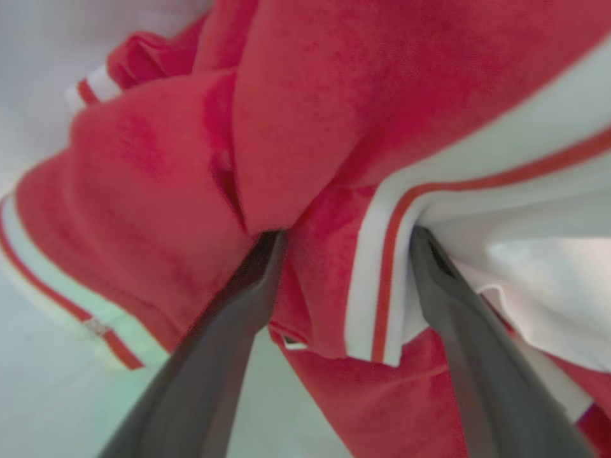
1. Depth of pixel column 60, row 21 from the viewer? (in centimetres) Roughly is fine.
about 14 centimetres
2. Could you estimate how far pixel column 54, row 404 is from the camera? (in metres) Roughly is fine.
about 0.12 metres
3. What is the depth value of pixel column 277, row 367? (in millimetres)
about 127 millimetres
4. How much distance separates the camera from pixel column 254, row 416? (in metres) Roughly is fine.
about 0.13 metres
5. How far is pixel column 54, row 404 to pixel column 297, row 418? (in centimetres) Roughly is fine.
about 9 centimetres
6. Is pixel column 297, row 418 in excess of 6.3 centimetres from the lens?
yes
